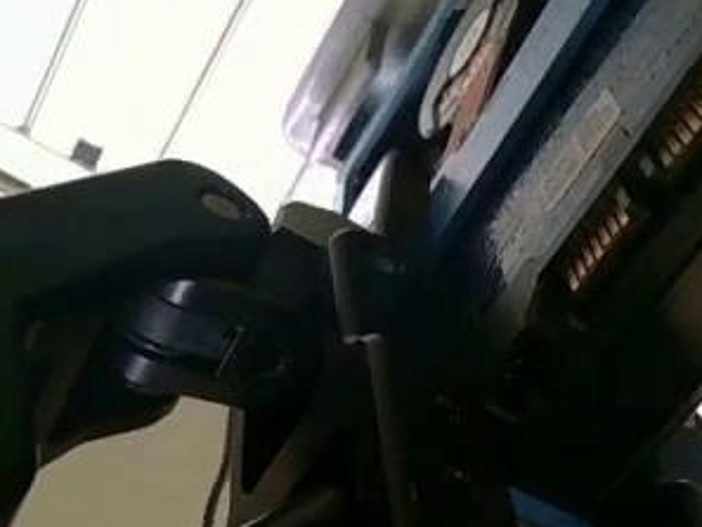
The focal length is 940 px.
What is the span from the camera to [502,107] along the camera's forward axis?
0.134 m

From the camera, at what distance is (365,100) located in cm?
26.9

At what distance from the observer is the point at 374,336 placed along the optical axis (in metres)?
0.100

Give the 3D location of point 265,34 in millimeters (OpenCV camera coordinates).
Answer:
(-24, -67, 280)

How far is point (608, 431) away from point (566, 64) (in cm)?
4.9

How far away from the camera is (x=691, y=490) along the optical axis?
10.2 cm

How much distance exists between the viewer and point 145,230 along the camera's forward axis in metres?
0.102

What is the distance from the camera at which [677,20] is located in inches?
4.05

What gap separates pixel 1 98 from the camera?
0.299 meters

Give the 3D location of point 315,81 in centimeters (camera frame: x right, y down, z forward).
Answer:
(-1.0, -5.3, 27.8)

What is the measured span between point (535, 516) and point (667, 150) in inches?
1.76

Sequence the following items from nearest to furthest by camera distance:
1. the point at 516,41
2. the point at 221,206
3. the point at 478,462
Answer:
the point at 478,462, the point at 221,206, the point at 516,41

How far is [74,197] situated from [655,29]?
0.068 metres

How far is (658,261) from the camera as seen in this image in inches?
3.94

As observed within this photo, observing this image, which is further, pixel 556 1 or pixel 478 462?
pixel 556 1

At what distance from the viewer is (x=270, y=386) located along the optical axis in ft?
0.362

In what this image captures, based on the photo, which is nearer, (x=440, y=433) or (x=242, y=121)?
(x=440, y=433)

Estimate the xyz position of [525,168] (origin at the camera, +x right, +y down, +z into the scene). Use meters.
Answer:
(0.023, -0.013, 0.123)

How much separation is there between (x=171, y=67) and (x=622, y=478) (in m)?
0.216

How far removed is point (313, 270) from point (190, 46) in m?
0.183

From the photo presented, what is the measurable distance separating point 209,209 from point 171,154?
197mm

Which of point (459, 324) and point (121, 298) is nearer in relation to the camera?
point (121, 298)

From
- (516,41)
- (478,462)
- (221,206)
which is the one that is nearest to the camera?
(478,462)
